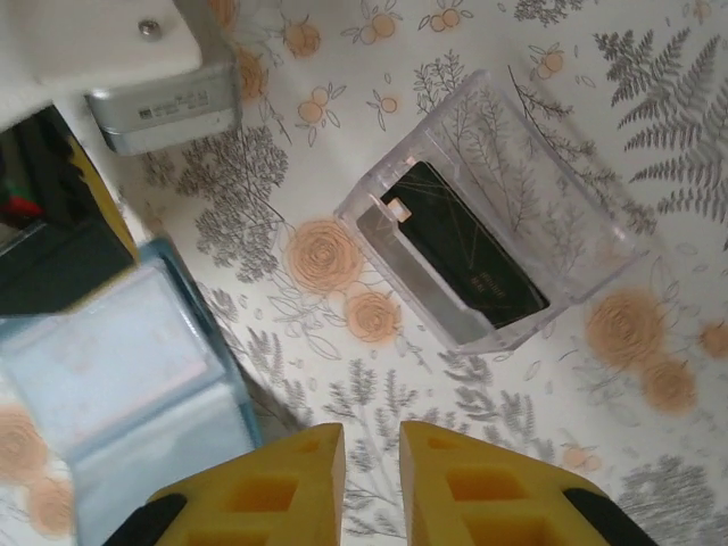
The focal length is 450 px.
Operator: Which is closer: the spot at pixel 421,468, the spot at pixel 93,440?
Robot: The spot at pixel 421,468
Operator: Which is closer: the spot at pixel 436,484, the holder at 114,387?
Robot: The spot at pixel 436,484
Operator: What's the distance from my viewpoint to the spot at pixel 198,400? A rough figure will do.
Robot: Approximately 23cm
